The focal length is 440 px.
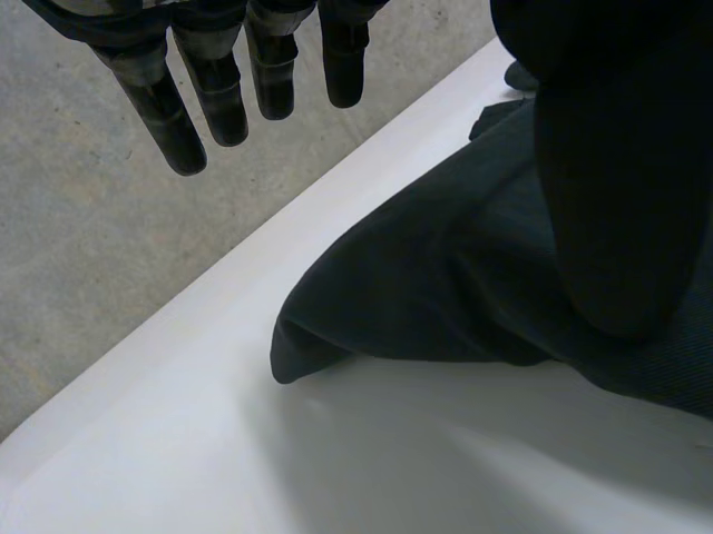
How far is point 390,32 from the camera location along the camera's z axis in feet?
1.95

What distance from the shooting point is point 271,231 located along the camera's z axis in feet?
1.63

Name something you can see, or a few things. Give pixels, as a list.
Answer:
- cloth [447, 288]

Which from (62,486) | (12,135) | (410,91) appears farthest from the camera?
(410,91)

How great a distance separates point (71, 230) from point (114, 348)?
13.6 cm

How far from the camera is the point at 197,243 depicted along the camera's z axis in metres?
0.52

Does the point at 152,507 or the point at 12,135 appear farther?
the point at 12,135

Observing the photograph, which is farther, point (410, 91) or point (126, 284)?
point (410, 91)

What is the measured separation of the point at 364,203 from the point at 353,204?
1.7 cm

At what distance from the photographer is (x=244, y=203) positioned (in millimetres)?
539

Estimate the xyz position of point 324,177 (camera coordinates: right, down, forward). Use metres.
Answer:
(-0.042, -0.121, 0.565)

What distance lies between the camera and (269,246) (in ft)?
1.49

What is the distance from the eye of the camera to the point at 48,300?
1.498 feet

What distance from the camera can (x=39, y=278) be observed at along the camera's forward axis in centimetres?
45.0

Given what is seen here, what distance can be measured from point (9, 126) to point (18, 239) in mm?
110

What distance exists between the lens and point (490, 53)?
59.8 centimetres

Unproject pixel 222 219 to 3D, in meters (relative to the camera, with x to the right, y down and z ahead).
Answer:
(-0.164, -0.062, 0.529)

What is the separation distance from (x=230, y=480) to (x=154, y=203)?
1.260 ft
